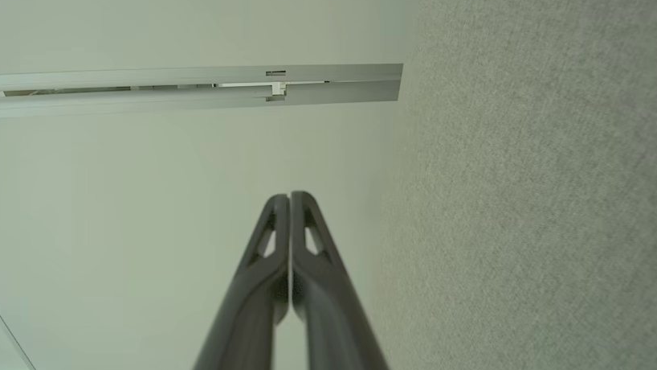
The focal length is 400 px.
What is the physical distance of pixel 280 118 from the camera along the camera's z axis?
75.5cm

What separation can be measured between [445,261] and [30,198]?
82.9 cm

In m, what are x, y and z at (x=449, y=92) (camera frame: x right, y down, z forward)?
(0.083, -0.065, 0.287)

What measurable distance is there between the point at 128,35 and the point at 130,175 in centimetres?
28.0

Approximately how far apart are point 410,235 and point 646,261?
0.721 feet

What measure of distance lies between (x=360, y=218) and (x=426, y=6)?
642mm

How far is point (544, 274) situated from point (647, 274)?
5.2cm

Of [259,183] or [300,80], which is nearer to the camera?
[300,80]

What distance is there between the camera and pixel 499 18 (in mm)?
226

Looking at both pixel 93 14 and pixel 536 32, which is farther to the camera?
pixel 93 14

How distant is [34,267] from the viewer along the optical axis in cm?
85.2

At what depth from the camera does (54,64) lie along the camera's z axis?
62.8cm

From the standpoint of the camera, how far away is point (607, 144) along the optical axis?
16.5cm

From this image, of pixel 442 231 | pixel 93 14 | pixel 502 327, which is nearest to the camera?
pixel 502 327

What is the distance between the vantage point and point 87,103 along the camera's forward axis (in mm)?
660

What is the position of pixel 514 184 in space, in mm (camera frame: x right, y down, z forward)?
(97, 0, 221)

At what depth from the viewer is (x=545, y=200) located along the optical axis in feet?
0.655

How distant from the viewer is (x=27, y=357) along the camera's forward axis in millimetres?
1035

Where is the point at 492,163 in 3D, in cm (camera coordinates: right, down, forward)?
(9.3, -1.2, 23.9)

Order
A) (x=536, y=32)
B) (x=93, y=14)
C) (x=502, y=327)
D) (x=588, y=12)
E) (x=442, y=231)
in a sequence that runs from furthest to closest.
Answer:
(x=93, y=14) → (x=442, y=231) → (x=502, y=327) → (x=536, y=32) → (x=588, y=12)

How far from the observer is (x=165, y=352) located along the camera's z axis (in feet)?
3.658

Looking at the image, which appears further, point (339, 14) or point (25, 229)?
point (25, 229)

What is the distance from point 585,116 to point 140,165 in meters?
0.753
